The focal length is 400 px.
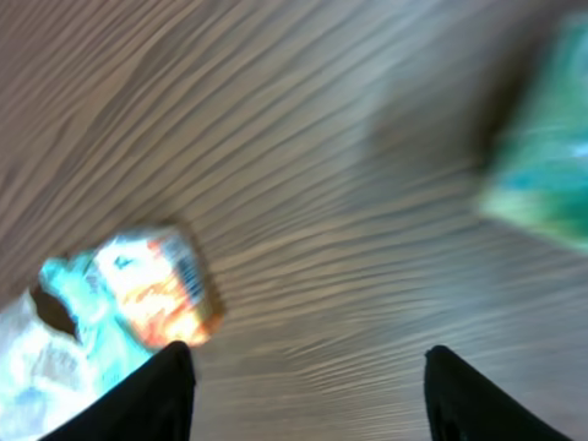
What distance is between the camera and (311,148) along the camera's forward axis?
198 mm

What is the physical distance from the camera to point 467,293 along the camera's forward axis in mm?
200

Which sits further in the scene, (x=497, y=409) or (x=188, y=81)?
(x=188, y=81)

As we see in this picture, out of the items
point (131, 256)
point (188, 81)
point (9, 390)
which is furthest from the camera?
point (9, 390)

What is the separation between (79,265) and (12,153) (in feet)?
0.29

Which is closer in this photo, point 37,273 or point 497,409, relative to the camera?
point 497,409

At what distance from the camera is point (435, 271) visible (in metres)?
0.20

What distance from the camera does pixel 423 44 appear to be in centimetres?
16.1

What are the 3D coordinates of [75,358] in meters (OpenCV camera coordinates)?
(-0.164, 0.104, 0.309)

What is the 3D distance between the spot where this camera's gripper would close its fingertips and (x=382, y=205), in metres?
0.12

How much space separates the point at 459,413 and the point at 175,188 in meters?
0.20

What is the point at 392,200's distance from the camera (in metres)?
0.19

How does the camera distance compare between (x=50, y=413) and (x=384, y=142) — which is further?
(x=50, y=413)

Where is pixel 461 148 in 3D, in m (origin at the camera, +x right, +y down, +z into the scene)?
(0.074, -0.032, 0.172)

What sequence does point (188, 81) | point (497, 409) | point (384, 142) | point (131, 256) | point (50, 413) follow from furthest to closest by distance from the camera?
point (50, 413), point (131, 256), point (188, 81), point (384, 142), point (497, 409)

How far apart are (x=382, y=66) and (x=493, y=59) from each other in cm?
4.4

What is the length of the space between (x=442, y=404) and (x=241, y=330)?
0.21 m

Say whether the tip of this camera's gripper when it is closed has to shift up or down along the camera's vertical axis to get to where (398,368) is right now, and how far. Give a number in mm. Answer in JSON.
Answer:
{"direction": "down", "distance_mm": 55}

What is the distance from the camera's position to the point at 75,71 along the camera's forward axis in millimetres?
231

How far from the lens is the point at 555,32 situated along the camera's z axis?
0.14 m

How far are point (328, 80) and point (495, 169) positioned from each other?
0.279ft

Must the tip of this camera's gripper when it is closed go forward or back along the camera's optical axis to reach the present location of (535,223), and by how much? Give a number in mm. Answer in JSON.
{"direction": "forward", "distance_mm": 48}

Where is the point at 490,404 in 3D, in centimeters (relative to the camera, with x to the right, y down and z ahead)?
(3.2, 3.0, 6.2)

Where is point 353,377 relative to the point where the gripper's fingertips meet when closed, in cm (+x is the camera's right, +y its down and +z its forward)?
(3.3, 6.7, 15.9)

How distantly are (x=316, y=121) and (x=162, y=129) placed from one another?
91 mm

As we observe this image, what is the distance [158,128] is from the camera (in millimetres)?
226

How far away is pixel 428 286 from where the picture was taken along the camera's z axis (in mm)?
206
